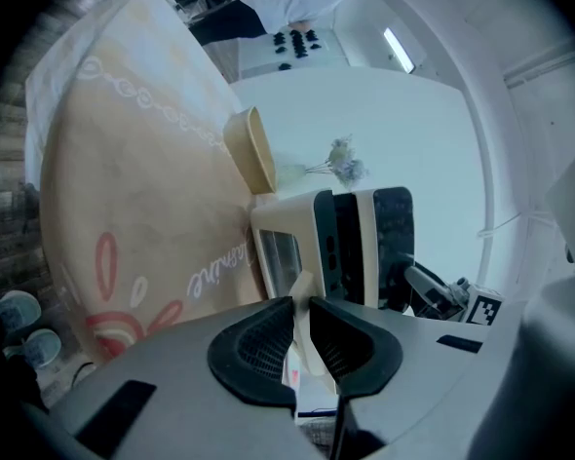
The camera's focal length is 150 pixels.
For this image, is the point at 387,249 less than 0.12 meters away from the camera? no
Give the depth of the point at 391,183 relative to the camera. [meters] It's about 0.552 meters away.
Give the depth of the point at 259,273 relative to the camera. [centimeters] Around 27.0 centimeters.
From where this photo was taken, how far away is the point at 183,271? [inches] 4.3 inches, roughly.
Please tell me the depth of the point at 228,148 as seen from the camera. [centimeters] Around 20.4 centimeters.
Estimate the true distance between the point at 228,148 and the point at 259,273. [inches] Straight line: 8.7 inches.
